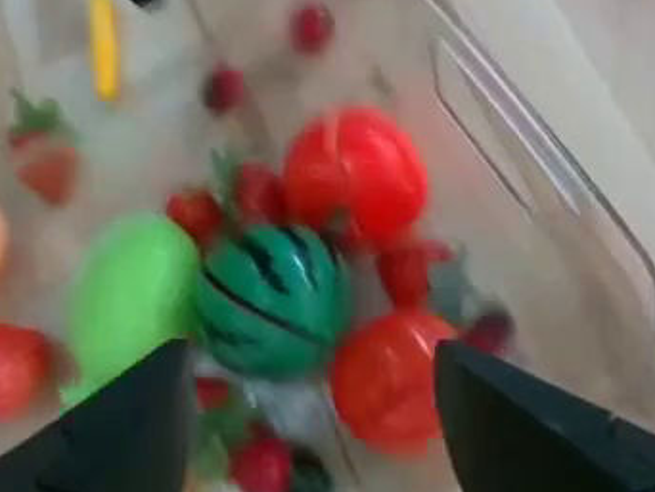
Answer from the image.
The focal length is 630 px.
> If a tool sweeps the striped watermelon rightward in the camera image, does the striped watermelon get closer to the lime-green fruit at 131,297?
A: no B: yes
A
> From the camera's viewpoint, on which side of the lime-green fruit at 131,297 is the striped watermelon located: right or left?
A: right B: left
A
